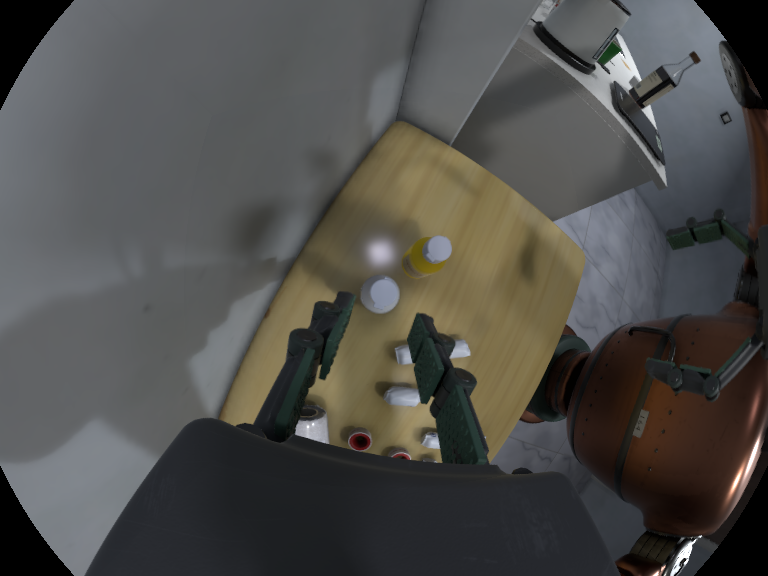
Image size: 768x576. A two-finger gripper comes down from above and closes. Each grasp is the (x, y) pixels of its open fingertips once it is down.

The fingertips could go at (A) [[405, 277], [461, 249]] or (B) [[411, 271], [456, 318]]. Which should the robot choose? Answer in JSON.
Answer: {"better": "A", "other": "slips"}

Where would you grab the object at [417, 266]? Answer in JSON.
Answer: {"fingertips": [[413, 235], [441, 277]]}

